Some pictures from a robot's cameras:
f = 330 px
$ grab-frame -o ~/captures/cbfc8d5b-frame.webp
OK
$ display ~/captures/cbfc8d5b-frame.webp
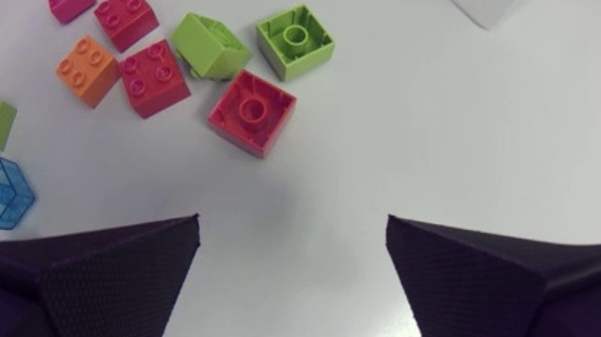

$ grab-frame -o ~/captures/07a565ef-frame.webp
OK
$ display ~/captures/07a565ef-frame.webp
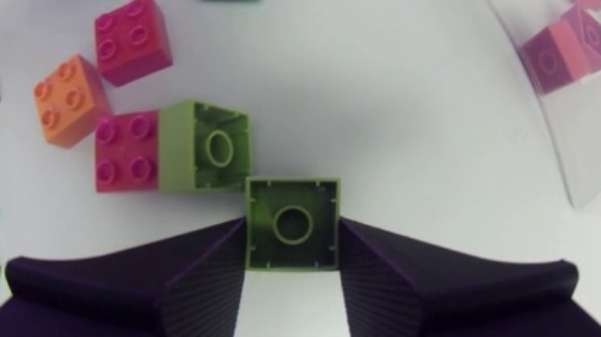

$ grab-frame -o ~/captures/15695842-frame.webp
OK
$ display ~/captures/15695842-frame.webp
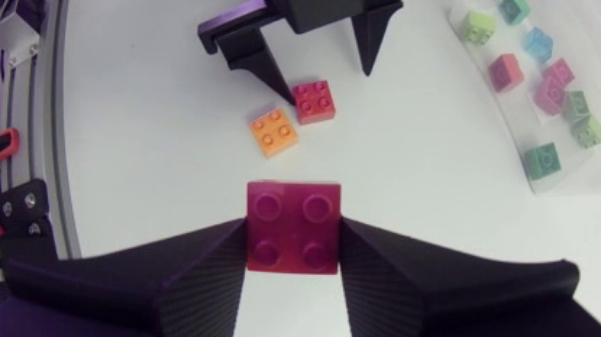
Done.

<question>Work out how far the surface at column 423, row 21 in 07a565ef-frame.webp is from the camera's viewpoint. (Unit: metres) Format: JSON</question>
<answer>{"result_m": 0.150}</answer>
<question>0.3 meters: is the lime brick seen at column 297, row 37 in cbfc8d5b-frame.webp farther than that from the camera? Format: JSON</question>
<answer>{"result": false}</answer>
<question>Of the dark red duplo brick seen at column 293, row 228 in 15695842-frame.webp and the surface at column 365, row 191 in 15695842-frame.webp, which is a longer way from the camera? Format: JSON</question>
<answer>{"result": "surface at column 365, row 191 in 15695842-frame.webp"}</answer>
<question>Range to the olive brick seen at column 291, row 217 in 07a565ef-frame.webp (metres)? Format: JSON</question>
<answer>{"result_m": 0.105}</answer>
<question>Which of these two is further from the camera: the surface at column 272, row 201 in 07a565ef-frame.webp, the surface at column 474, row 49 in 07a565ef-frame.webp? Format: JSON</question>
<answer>{"result": "surface at column 474, row 49 in 07a565ef-frame.webp"}</answer>
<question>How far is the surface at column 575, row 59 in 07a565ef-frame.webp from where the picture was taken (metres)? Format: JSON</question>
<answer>{"result_m": 0.114}</answer>
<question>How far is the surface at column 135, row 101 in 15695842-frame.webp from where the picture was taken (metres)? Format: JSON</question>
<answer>{"result_m": 0.303}</answer>
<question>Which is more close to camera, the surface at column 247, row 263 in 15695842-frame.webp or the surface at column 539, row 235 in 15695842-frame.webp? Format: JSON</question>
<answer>{"result": "surface at column 247, row 263 in 15695842-frame.webp"}</answer>
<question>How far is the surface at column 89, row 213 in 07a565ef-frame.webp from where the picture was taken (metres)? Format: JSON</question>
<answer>{"result_m": 0.132}</answer>
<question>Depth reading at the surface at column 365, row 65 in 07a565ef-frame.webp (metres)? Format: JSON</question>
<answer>{"result_m": 0.145}</answer>
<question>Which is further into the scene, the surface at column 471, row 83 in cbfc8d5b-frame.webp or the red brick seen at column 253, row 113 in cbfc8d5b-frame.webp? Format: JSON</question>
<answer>{"result": "surface at column 471, row 83 in cbfc8d5b-frame.webp"}</answer>
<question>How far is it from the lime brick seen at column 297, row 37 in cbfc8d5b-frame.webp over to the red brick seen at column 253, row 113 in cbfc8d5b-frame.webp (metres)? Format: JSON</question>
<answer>{"result_m": 0.051}</answer>
